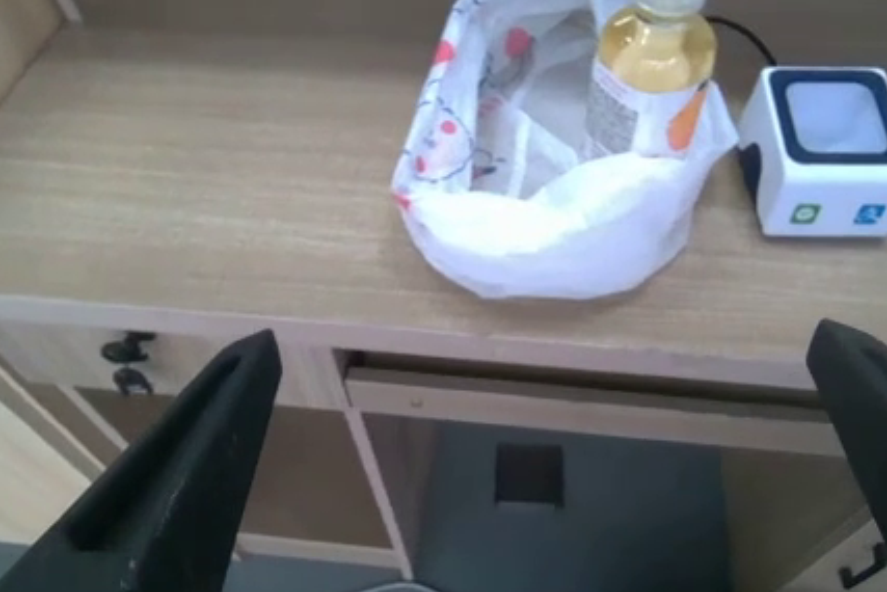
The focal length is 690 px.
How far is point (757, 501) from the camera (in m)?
0.979
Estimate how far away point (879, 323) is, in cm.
45.5
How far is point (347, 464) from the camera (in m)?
1.030
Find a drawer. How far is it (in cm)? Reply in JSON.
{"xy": [50, 352], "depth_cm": 53.9}
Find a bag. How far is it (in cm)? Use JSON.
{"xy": [534, 223], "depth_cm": 41.1}
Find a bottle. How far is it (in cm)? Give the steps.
Location: (659, 42)
Endpoints: (594, 69), (707, 83)
Apparent span = √((707 - 594)² + (83 - 69)²) = 114 px
True span ≈ 6.6 cm
Distance from the camera = focal length · true span / apparent span = 690 · 6.6 / 114 = 39.9 cm
